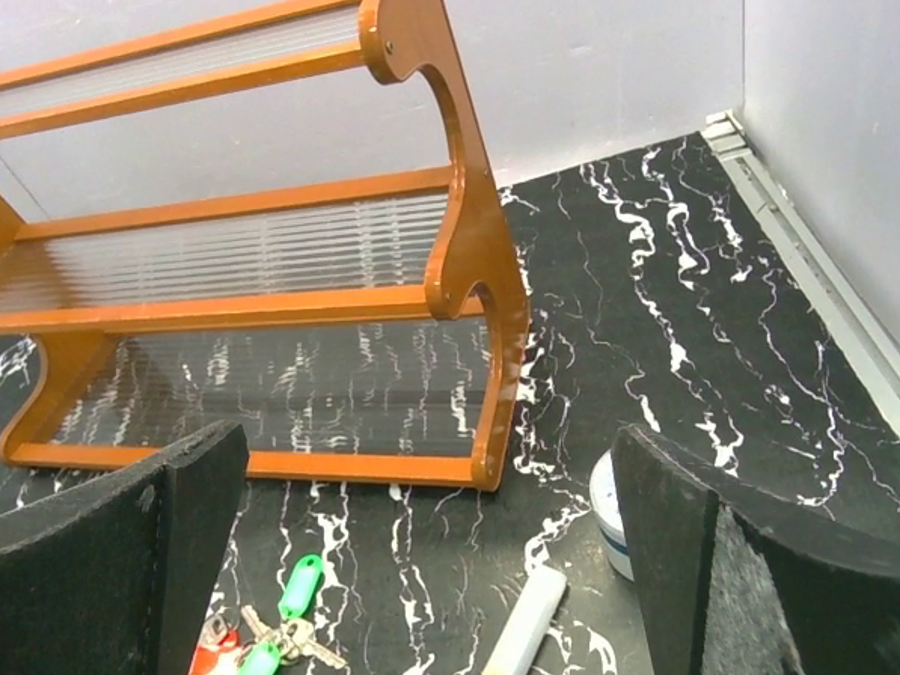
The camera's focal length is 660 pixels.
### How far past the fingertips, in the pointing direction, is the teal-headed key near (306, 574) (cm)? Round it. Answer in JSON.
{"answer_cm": 10}

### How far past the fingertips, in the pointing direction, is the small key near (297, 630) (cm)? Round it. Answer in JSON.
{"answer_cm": 6}

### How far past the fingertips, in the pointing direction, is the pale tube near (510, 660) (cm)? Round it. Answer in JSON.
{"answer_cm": 3}

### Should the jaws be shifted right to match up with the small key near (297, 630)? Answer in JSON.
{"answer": false}

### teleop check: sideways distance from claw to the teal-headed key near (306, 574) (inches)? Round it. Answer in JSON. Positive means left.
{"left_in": 4}

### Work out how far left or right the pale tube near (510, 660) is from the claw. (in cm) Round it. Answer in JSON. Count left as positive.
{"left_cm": -4}

